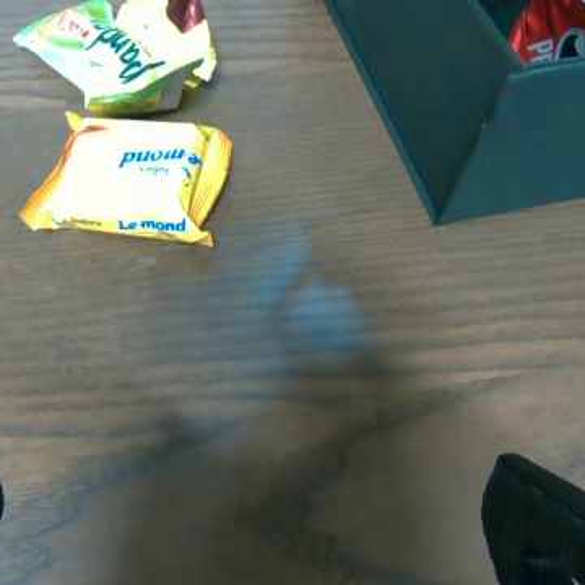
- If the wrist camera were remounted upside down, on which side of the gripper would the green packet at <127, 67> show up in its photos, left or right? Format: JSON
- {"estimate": "right"}
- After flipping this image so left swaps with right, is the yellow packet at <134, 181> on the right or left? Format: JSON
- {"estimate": "right"}
